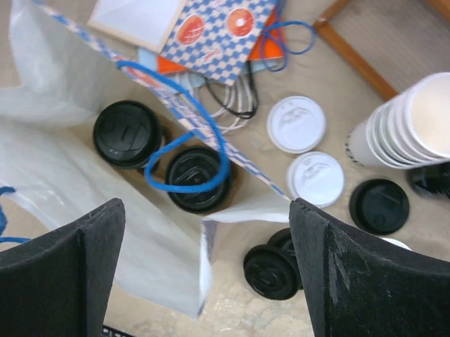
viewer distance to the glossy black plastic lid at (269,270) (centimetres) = 43.6
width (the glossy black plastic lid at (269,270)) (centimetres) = 8.6
